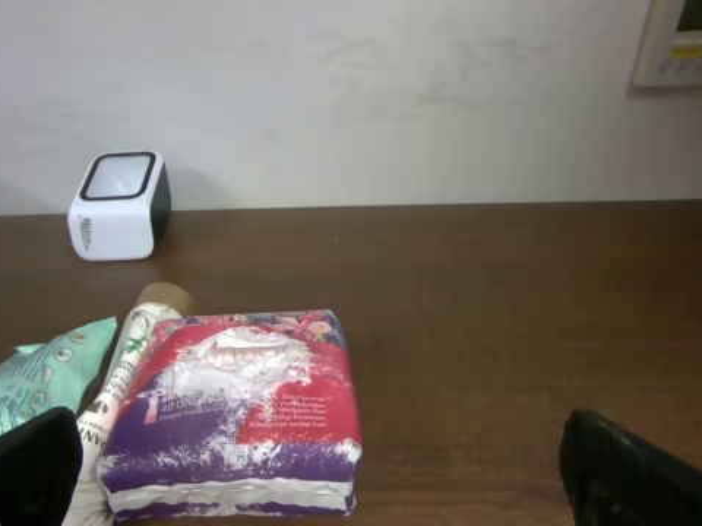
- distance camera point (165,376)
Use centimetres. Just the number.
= 26
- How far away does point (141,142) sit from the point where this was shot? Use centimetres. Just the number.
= 59
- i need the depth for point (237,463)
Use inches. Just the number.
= 9
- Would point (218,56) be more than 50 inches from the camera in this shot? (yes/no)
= No
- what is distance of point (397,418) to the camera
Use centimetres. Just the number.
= 32
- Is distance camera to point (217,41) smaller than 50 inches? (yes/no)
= Yes
